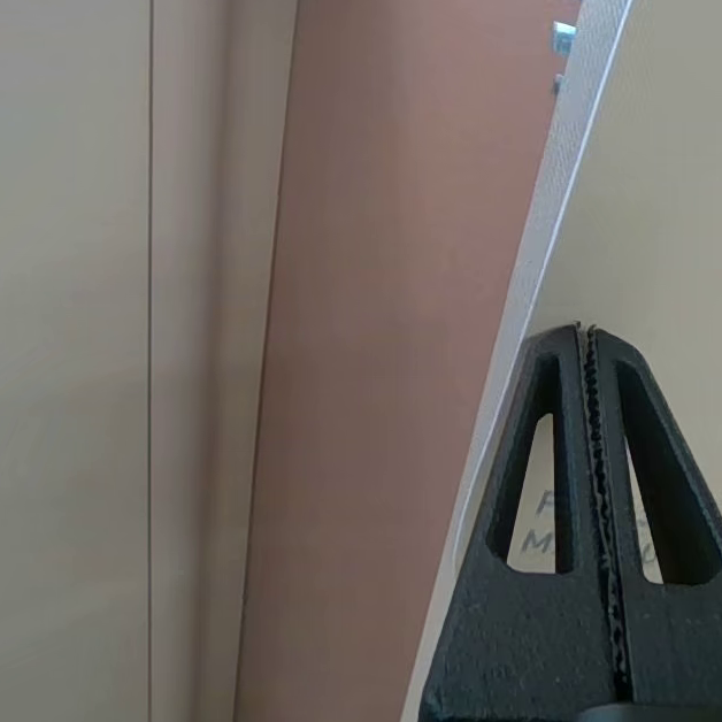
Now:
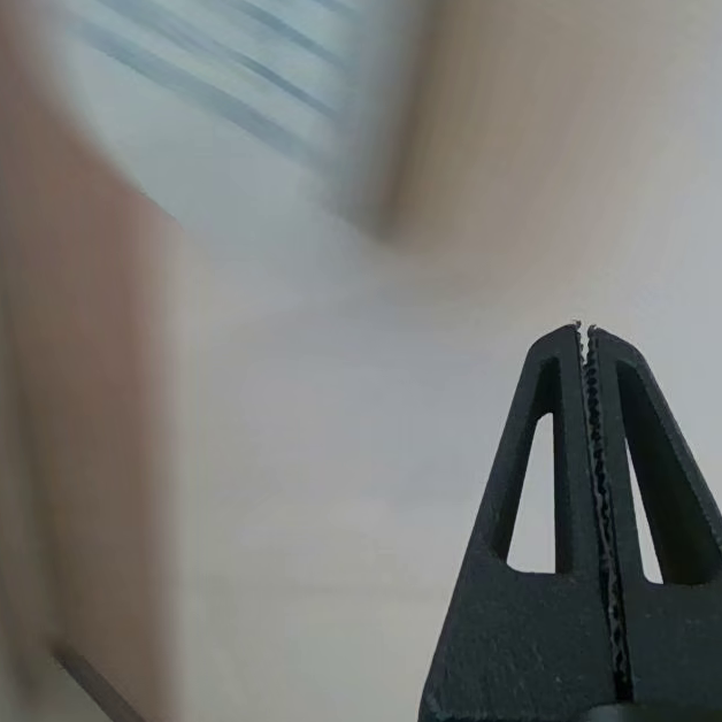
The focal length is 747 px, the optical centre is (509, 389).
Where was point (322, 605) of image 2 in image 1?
out of view
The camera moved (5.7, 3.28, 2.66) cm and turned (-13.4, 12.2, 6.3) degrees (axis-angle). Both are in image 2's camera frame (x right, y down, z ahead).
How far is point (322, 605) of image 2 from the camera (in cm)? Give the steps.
In image 1: out of view, so can't triangulate
Depth by eye ~ 29.0 cm
